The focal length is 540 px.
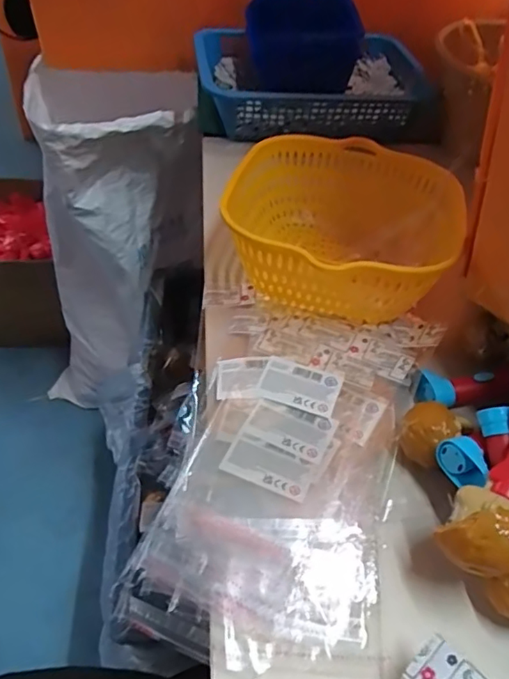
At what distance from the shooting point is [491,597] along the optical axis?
299 mm

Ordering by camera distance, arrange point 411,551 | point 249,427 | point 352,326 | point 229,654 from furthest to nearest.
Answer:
1. point 352,326
2. point 249,427
3. point 411,551
4. point 229,654

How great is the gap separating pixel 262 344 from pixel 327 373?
0.059 metres

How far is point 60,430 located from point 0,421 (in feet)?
0.505

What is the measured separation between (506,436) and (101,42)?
1.191 meters

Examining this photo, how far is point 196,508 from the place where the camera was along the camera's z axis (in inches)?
13.43

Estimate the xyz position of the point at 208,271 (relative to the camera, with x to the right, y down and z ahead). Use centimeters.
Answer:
(-4.2, -6.2, 50.0)

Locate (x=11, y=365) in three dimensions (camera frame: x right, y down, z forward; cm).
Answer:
(-59.5, 6.6, 135.6)

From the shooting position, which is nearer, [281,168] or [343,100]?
[281,168]

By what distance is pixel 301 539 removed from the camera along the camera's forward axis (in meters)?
0.327

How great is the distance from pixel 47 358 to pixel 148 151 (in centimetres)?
71.9

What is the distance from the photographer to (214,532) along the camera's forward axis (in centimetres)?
33.2

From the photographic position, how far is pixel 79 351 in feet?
3.764

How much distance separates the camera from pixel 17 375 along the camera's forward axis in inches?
52.69

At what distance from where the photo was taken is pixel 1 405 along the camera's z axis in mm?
1289

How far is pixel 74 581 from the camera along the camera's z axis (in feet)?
3.385

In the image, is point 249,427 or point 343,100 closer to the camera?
point 249,427

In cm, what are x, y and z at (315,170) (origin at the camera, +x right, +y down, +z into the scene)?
(6.1, -16.8, 53.9)

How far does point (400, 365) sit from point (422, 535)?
13.1 cm

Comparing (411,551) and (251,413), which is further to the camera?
(251,413)

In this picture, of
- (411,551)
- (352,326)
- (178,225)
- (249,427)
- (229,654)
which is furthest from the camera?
(178,225)

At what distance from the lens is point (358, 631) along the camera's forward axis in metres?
0.300

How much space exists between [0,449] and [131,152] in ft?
2.450
